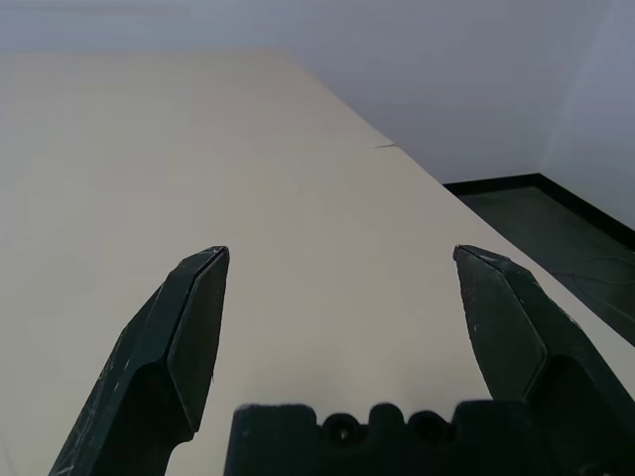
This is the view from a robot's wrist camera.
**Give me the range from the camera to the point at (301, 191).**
Roughly 35.1 centimeters

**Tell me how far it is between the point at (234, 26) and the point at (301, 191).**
Roughly 68.6 centimeters

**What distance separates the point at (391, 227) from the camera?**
Roughly 30.7 centimeters

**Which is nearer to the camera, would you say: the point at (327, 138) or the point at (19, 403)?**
The point at (19, 403)

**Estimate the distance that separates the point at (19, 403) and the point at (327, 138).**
Roughly 37.0 centimeters

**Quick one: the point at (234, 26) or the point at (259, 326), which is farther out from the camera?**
The point at (234, 26)

